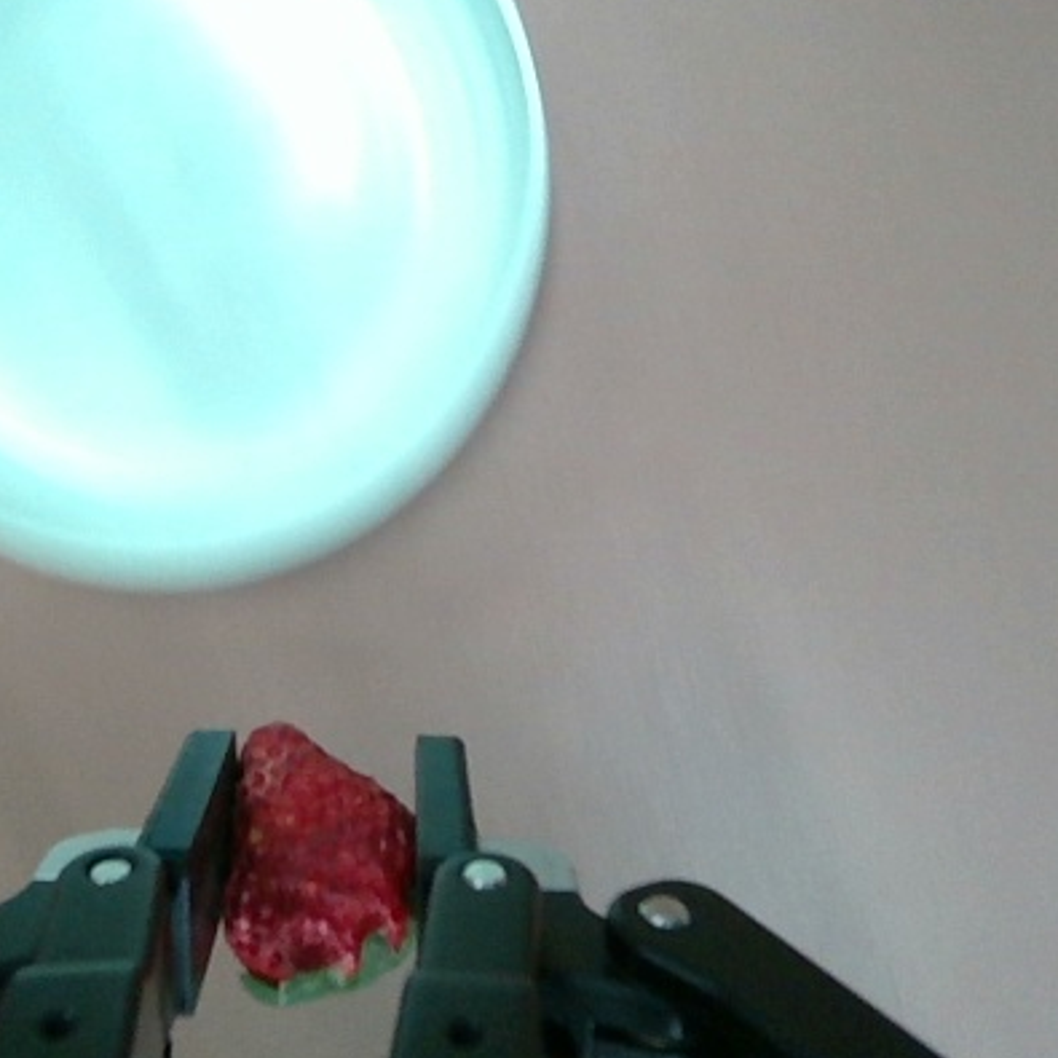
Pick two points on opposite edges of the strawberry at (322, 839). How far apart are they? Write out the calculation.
True size ~ 3.2 cm
Opposite edges: (315, 994), (327, 753)
Size in pixels = sqrt((327 - 315)**2 + (994 - 753)**2) = 241 px
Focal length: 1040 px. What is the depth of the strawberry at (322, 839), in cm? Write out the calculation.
Depth = focal length * true size / size in pixels = 1040 * 3.2 / 241 = 13.8 cm
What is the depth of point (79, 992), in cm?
9.0
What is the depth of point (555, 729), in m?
0.293
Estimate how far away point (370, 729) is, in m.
0.296
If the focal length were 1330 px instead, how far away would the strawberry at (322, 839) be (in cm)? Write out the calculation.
Depth = focal length * true size / size in pixels = 1330 * 3.2 / 241 = 17.7 cm
